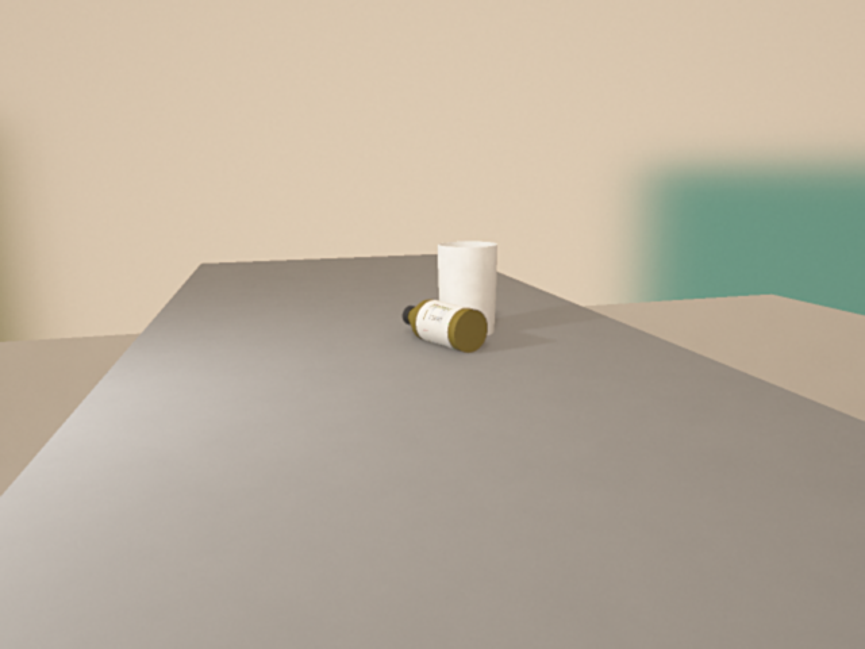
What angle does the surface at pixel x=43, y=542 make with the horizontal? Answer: ~0°.
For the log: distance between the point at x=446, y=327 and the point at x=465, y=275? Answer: ~11 cm.
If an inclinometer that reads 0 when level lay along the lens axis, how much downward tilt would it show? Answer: ~13°.
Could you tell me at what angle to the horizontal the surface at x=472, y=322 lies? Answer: ~90°.
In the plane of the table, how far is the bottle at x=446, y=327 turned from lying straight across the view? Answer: ~52°.
